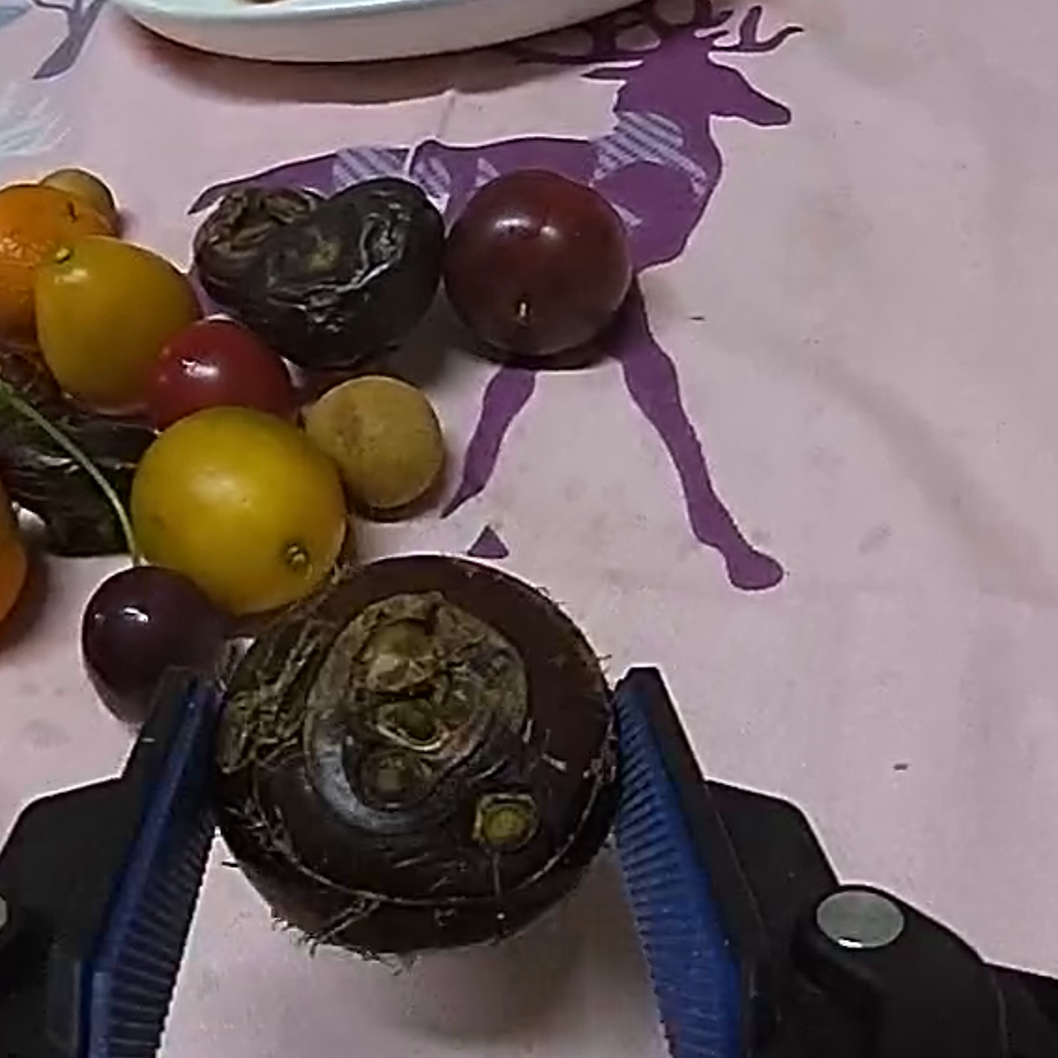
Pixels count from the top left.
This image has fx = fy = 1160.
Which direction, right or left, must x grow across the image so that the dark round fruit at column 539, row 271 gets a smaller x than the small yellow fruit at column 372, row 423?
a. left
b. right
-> a
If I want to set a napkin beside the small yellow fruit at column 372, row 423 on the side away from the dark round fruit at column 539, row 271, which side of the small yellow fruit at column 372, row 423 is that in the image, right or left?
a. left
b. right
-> a
